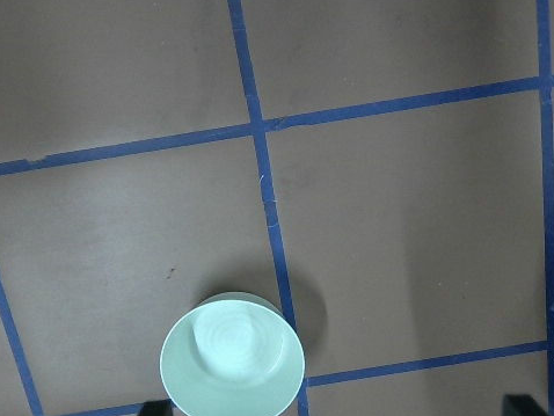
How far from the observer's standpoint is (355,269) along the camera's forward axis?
469 mm

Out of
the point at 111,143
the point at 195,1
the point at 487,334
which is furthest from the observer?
the point at 487,334

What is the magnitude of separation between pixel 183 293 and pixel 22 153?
17.6 cm

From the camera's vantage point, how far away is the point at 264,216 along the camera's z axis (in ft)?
1.500

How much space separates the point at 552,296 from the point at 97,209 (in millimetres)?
407

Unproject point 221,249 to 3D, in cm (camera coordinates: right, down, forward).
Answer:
(-4.7, 3.6, 46.5)

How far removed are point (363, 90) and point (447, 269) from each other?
6.84 inches

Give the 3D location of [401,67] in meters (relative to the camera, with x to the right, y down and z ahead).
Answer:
(0.100, -0.112, 0.426)

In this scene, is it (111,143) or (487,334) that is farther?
(487,334)

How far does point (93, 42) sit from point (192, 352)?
0.273 metres

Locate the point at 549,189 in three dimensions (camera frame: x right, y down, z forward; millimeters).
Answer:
(234, -16, 449)

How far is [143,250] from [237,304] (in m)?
0.093

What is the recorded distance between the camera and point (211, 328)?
481mm

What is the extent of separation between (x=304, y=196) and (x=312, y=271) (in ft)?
0.224

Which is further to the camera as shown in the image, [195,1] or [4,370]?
[4,370]

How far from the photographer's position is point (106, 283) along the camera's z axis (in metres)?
0.474

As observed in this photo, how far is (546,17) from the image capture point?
0.415 meters

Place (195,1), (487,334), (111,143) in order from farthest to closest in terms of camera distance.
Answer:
(487,334) → (111,143) → (195,1)

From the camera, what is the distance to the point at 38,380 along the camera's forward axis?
19.60 inches

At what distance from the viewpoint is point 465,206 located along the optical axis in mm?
454

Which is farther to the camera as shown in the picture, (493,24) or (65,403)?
(65,403)

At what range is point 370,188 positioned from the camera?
0.451 metres

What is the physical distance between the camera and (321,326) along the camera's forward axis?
48.2 centimetres
